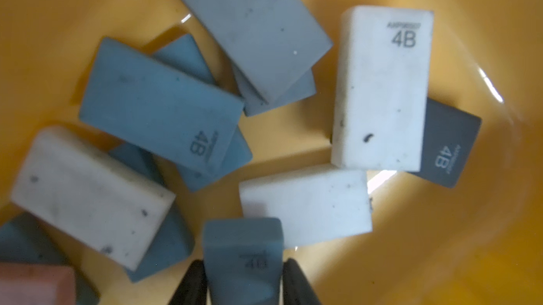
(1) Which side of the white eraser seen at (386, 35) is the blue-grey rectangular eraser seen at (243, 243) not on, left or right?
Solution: right
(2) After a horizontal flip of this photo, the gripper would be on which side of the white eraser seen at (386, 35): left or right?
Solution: right
